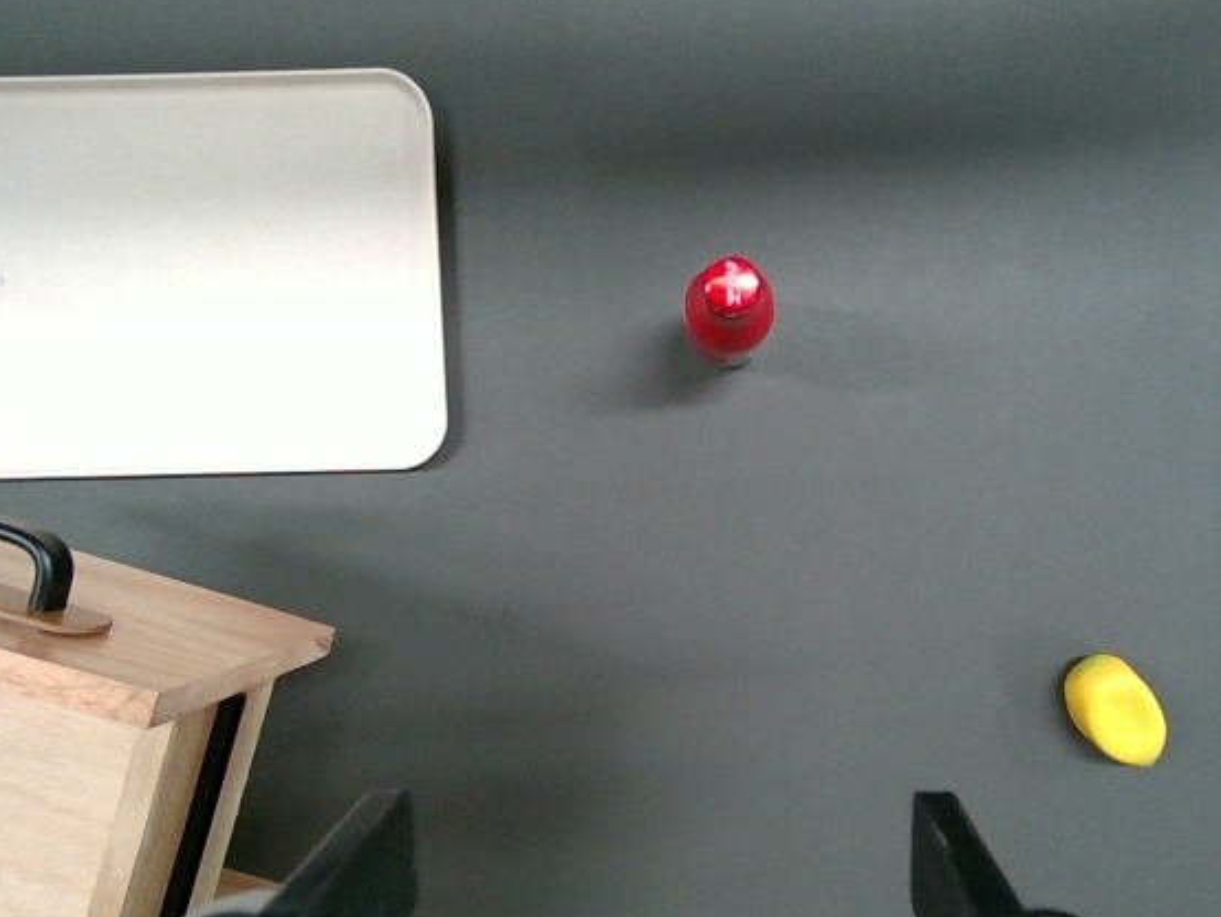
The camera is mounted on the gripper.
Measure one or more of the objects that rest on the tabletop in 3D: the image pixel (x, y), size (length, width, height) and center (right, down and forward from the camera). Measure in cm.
1. yellow lemon: [1105, 699]; [7.4, 5.1, 4.9]; [34.6, 17.3, 55.1] cm

